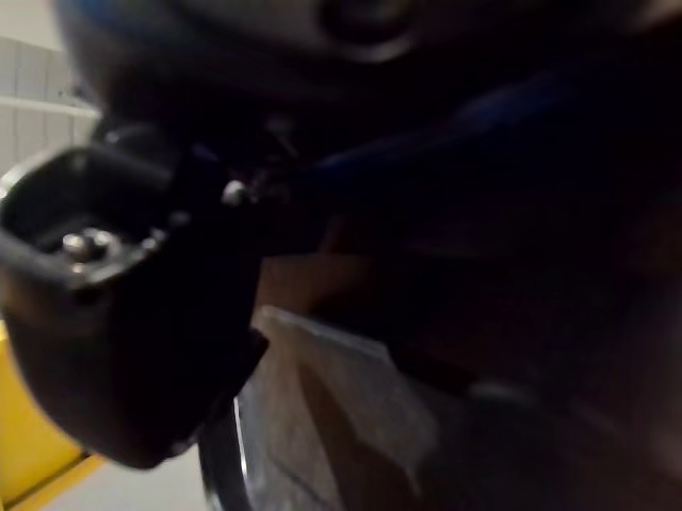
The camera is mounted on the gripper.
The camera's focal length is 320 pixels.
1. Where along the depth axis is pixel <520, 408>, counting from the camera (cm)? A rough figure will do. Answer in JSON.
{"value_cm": 8}
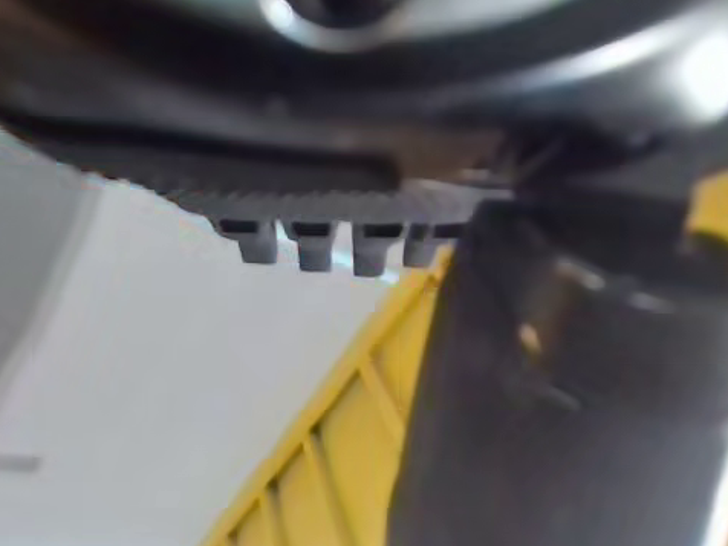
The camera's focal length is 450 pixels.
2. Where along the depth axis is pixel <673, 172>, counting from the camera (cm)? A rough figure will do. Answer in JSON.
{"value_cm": 5}
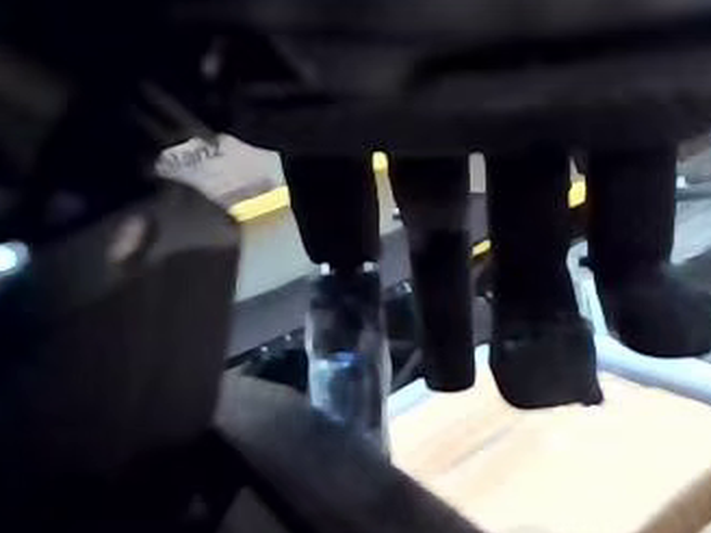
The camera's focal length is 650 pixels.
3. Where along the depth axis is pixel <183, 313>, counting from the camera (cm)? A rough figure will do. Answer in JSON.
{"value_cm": 7}
